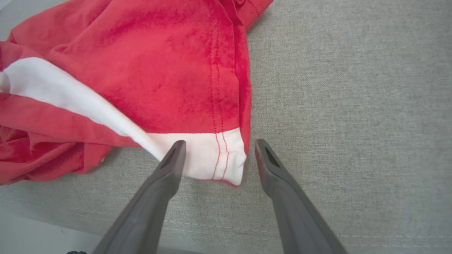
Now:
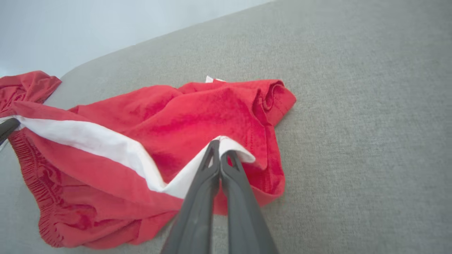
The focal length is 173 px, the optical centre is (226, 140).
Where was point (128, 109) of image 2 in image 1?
[69, 21]
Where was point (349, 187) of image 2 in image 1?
[326, 98]
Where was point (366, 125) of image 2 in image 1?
[352, 30]
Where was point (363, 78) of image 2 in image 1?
out of view
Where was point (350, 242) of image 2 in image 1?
[320, 155]
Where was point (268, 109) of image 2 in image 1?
[240, 4]
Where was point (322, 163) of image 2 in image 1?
[298, 73]
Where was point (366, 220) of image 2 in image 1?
[340, 131]
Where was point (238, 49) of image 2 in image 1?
out of view
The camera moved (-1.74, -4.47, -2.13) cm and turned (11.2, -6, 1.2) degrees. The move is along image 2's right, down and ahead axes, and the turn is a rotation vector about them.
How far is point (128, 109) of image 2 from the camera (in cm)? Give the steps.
Match in image 1: (69, 21)
Lens distortion: too large to triangulate
Depth ≈ 22.8 cm
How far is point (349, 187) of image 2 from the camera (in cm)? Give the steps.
Match in image 1: (326, 98)
Lens distortion: small
With the camera's turn undone = (326, 98) rotated by (-11.2, 6, -1.2) degrees = (348, 129)
Disparity in y = 129 - 187 = -58 px
Pixels from centre = 129 - 140 = -11 px
Depth = (focal length × move down - pixels from centre × move ahead) / disparity = (173 × (-4.47) - (-11) × (-2.13)) / (-58) = (-773.31 - 23.43) / (-58) = -796.74 / (-58) = 13.7 cm
